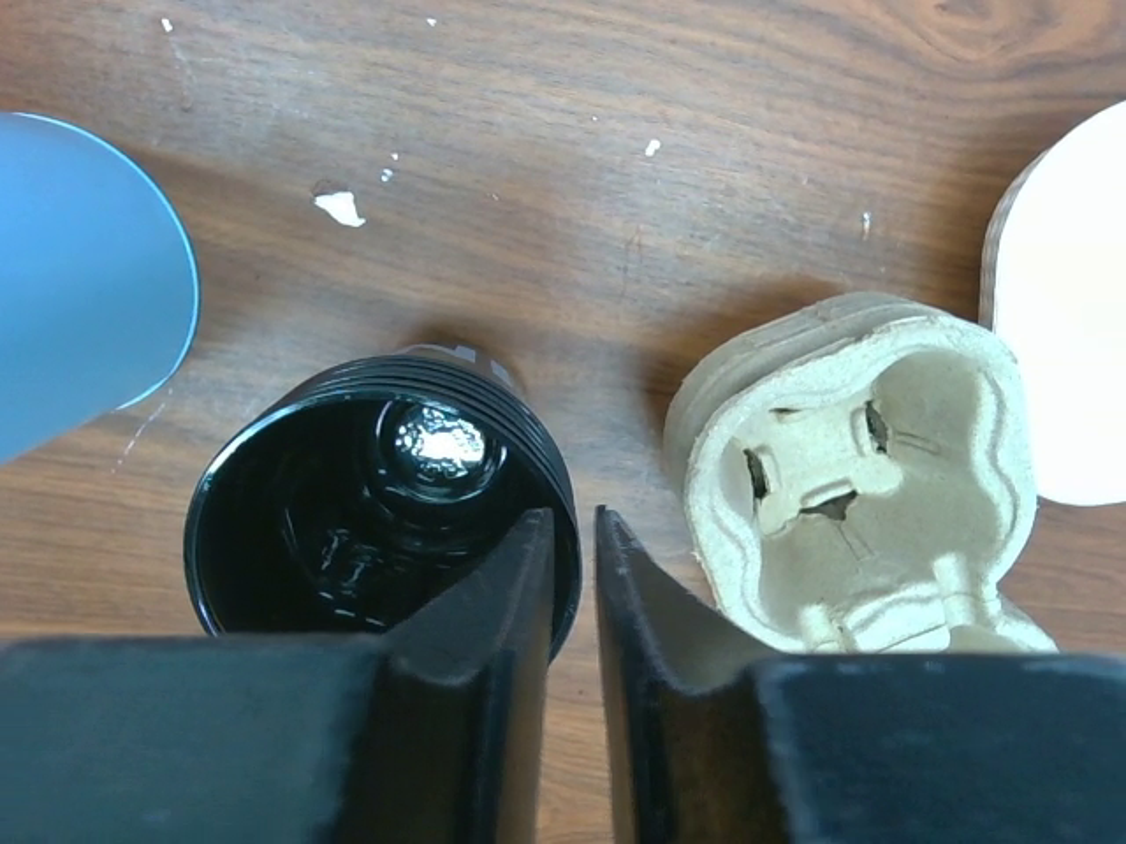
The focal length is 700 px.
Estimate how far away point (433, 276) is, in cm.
25.7
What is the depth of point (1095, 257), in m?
0.246
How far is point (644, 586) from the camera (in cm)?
9.7
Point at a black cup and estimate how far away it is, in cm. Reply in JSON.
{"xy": [358, 500], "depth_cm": 20.3}
